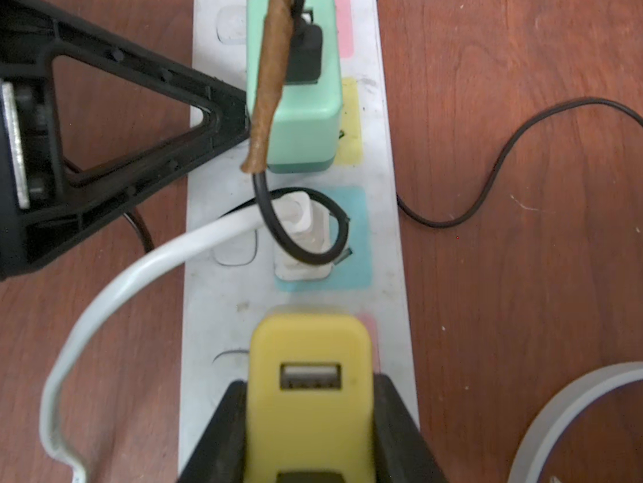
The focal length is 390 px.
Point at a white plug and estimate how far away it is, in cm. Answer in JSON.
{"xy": [305, 219], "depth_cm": 12.1}
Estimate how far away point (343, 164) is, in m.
0.169
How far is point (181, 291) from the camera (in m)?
0.161
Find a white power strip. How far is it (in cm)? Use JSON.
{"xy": [232, 286], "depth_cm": 15.6}
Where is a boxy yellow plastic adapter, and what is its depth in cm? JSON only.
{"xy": [309, 479], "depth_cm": 6.9}
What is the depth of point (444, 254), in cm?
16.4
